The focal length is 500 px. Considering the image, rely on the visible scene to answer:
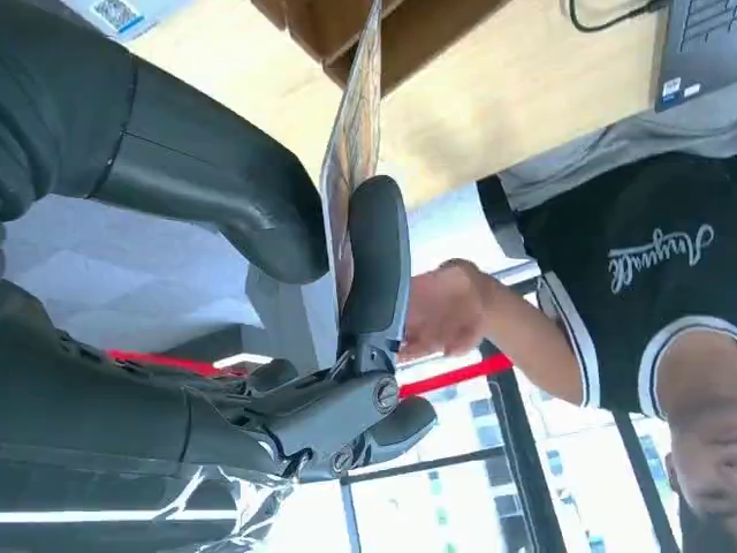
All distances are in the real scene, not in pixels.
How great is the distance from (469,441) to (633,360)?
3254 millimetres

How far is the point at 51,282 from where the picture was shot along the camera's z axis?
2.416m

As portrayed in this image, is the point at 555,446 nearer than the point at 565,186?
No

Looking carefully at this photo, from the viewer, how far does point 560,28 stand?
44.4 centimetres

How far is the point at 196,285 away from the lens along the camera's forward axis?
2786mm

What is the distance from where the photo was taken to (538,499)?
127.46 inches

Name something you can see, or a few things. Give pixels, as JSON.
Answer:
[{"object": "card", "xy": [355, 138]}]

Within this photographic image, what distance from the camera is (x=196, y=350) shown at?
3621mm

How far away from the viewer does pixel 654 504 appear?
3144mm

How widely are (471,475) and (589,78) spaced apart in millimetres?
3656

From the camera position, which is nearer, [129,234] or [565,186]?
[565,186]

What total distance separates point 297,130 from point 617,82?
344 millimetres

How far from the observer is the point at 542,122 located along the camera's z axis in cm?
58.6

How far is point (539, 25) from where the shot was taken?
438 mm

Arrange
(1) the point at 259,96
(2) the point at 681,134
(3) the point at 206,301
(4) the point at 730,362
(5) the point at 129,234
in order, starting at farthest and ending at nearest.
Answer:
1. (3) the point at 206,301
2. (5) the point at 129,234
3. (2) the point at 681,134
4. (4) the point at 730,362
5. (1) the point at 259,96

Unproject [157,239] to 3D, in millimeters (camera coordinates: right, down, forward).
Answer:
(-962, -170, 2229)

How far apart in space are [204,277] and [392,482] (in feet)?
7.456

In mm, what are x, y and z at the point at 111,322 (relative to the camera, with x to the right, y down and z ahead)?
(-1607, 284, 3037)
